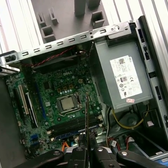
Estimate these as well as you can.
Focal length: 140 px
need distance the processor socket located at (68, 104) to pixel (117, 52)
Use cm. 20.5 cm
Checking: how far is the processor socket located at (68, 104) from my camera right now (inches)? 15.6 in
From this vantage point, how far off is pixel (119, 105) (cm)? 26.7 cm
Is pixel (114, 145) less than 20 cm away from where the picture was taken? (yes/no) No
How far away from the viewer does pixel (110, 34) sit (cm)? 25.7 cm
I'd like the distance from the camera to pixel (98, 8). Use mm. 423 mm
